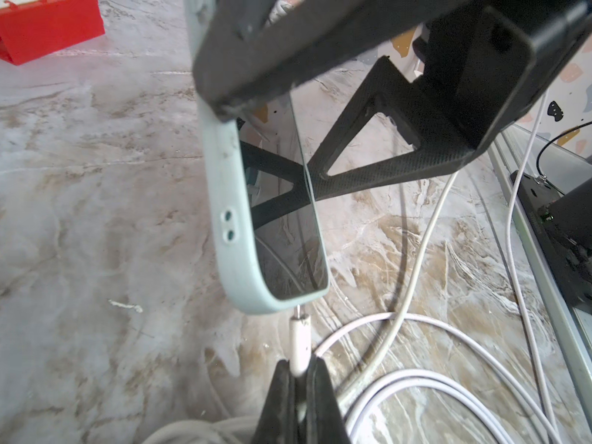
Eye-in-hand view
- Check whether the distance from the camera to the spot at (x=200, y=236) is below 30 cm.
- yes
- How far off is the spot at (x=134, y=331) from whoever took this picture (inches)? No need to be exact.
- about 5 in
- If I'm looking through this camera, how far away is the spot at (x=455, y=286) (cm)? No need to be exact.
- about 20 cm
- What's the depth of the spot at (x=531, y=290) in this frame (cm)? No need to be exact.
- about 23 cm
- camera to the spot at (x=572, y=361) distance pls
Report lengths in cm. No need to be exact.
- about 20 cm
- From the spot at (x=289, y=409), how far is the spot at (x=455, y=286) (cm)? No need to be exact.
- about 19 cm
